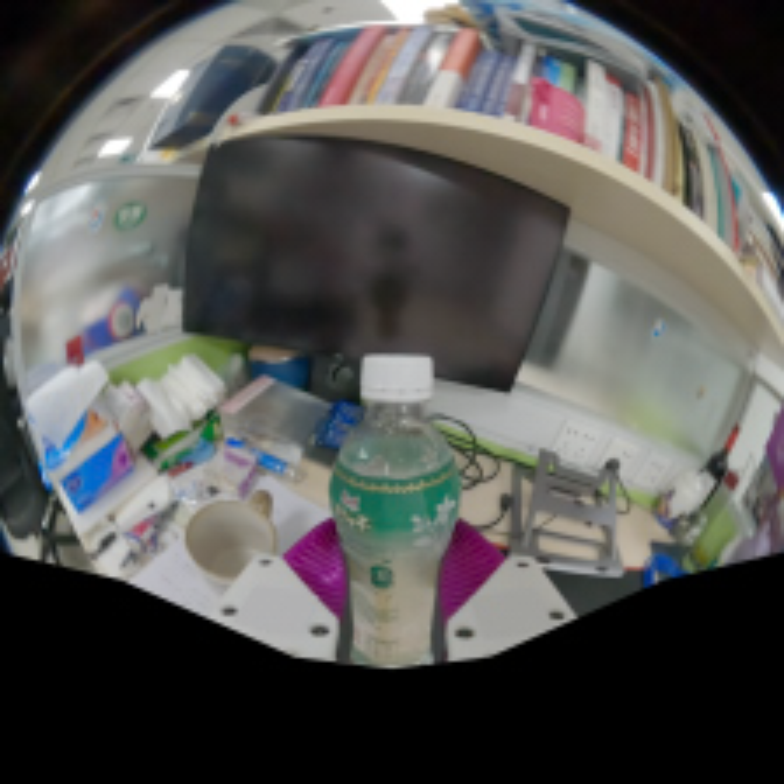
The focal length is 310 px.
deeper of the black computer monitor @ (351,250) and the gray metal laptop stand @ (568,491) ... the gray metal laptop stand
